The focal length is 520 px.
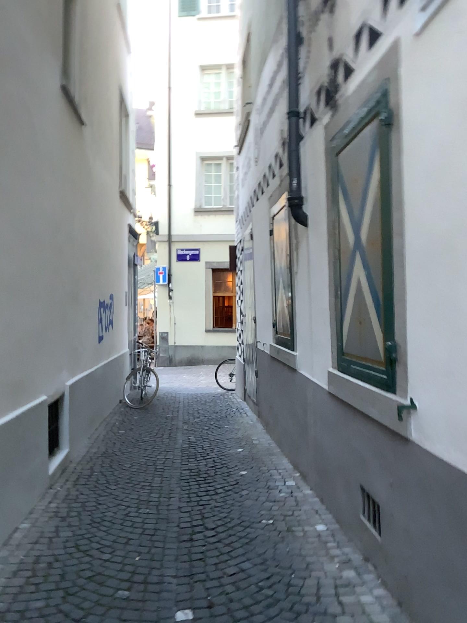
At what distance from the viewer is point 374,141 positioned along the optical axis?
8.71ft

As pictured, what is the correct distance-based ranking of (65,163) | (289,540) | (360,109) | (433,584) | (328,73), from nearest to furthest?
(433,584)
(360,109)
(289,540)
(328,73)
(65,163)

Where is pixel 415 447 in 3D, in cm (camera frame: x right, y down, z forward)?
(79, 61, 222)

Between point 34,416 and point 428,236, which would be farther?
point 34,416

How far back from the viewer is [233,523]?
3.45 m

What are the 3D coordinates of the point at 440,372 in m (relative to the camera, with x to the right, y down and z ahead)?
(0.83, 0.27, 2.06)

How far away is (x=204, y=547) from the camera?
3.11 metres

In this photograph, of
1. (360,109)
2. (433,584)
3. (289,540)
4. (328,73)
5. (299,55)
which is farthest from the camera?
(299,55)

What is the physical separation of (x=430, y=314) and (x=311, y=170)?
2.06 metres

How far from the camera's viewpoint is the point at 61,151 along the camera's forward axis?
15.0ft

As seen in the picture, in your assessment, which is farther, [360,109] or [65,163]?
[65,163]

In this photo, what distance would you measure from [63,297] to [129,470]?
1651 mm

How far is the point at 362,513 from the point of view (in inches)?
115

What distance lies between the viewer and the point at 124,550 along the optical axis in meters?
3.05

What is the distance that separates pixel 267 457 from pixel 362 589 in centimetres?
237

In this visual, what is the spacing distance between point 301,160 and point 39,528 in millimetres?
3231

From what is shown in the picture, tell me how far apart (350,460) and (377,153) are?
1.79 meters

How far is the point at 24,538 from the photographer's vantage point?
10.3ft

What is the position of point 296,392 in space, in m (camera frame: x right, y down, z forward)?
(0.57, 0.77, 4.56)

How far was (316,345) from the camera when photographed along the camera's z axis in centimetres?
397

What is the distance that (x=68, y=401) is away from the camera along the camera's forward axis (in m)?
4.57

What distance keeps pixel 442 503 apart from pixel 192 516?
2062 mm

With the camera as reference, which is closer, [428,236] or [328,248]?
[428,236]
